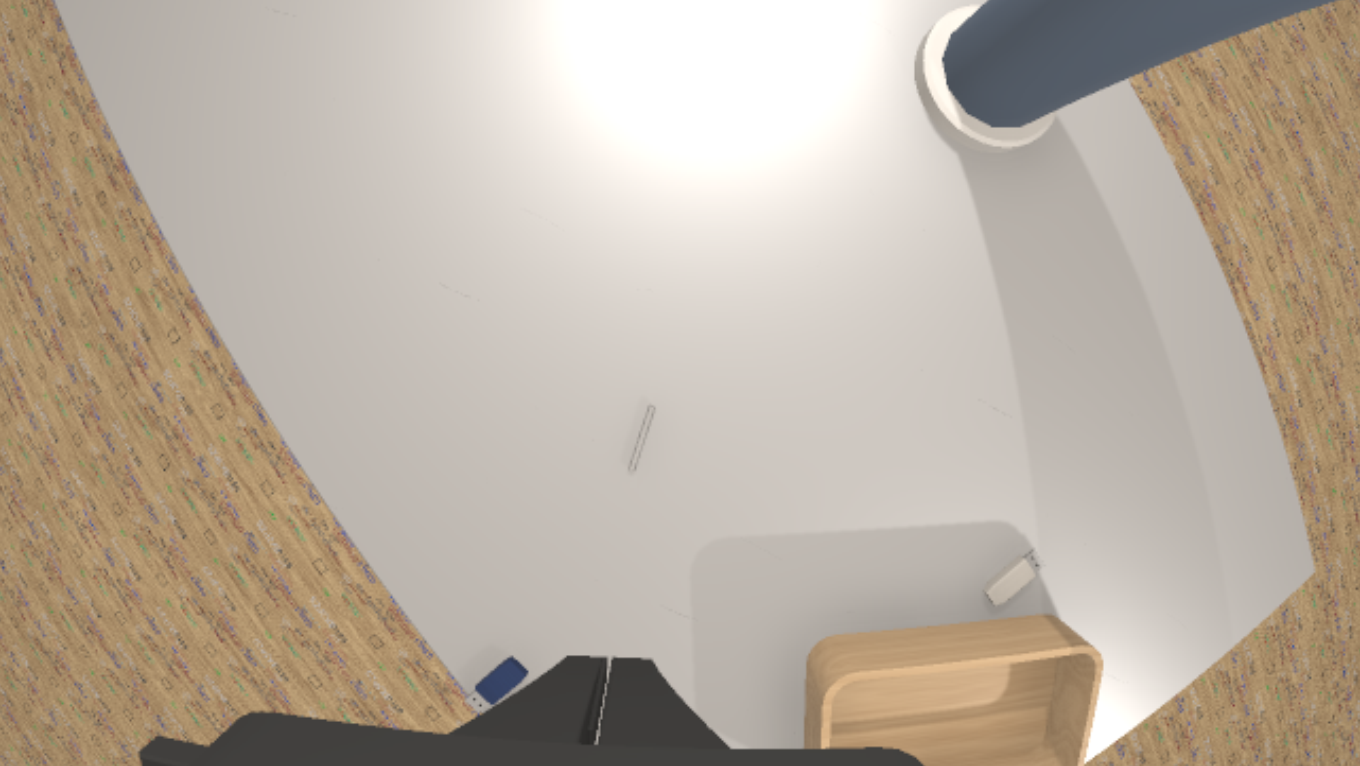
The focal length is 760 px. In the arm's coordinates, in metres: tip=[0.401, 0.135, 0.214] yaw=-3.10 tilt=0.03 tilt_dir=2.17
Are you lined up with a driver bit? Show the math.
Driver bit: at (641, 438)
Going straight down, the gripper lands at: (642, 439)
Offset right in the image: about 0.000 m
Offset up in the image: about 0.001 m
Image right, in the arm's axes = (cos(yaw), sin(yaw)) = (cos(-3.10), sin(-3.10)) = (-0.999, -0.042)
Image up, in the arm's axes = (-sin(yaw), cos(yaw)) = (0.042, -0.999)
Move = offset right * image right + offset up * image up = 0.000 * (-0.999, -0.042) + 0.001 * (0.042, -0.999) = (0.000, -0.001) m
New position = tip + move = (0.401, 0.135) + (0.000, -0.001) = (0.401, 0.134) m
Distance to move = sqrt(0.000^2 + (-0.001)^2) = 0.001 m
Lined up (within 0.02 m)? 0.001 < 0.02, so yes
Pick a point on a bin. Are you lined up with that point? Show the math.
Bin: at (962, 707)
Going straight down, the gripper lands at: (642, 439)
Offset right in the image: about 0.215 m
Offset up in the image: about -0.173 m
Image right, in the arm's axes = (cos(yaw), sin(yaw)) = (cos(-3.10), sin(-3.10)) = (-0.999, -0.042)
Image up, in the arm's axes = (-sin(yaw), cos(yaw)) = (0.042, -0.999)
Move = offset right * image right + offset up * image up = 0.215 * (-0.999, -0.042) + (-0.173) * (0.042, -0.999) = (-0.222, 0.164) m
New position = tip + move = (0.401, 0.135) + (-0.222, 0.164) = (0.179, 0.299) m
Distance to move = sqrt((-0.222)^2 + 0.164^2) = 0.276 m
Lined up (within 0.02 m)? 0.276 >= 0.02, so no
